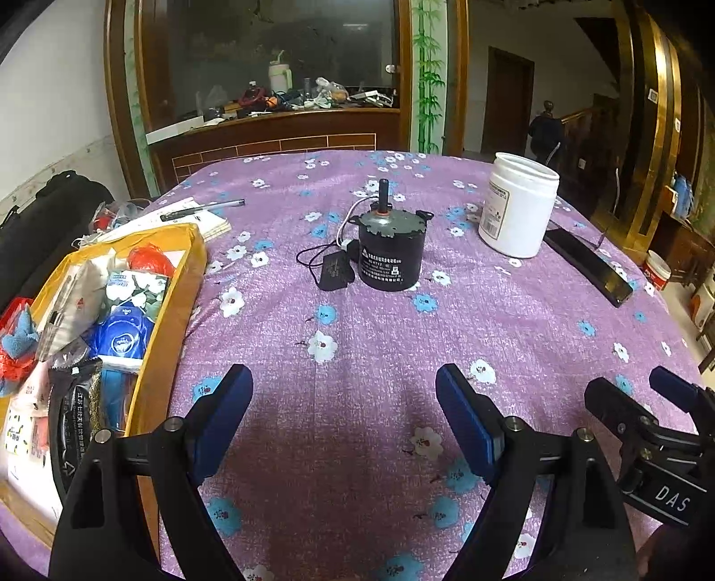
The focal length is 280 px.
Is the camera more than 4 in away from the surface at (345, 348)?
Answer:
Yes.
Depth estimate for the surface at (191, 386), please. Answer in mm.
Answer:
166 mm.
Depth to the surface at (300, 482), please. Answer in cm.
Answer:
12.2 cm.
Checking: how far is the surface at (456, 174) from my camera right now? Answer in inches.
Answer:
19.6 in.
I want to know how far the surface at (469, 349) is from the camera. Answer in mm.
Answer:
185 mm.
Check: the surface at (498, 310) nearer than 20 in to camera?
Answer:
Yes.
